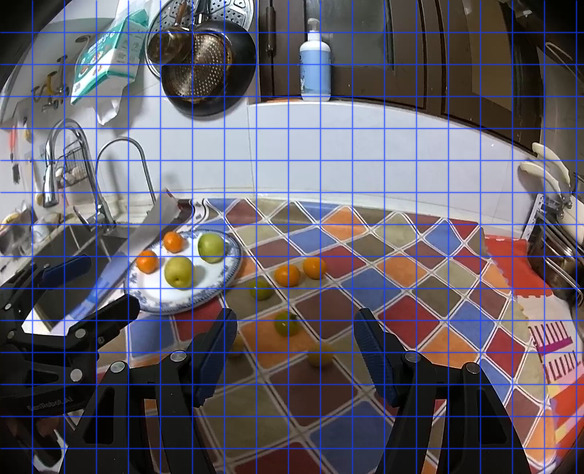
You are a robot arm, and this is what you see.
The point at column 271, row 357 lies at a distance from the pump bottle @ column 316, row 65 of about forty-seven centimetres.
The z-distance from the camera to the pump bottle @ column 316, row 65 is thirty-one centimetres.
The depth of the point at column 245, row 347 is twenty-four centimetres.
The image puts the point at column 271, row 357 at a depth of twenty-three centimetres.
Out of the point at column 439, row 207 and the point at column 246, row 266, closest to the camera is the point at column 246, row 266.
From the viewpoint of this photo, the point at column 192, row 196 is fifty-one centimetres away.
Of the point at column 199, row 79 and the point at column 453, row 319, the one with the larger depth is the point at column 199, row 79.
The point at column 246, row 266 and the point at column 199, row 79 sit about thirty-seven centimetres from each other.
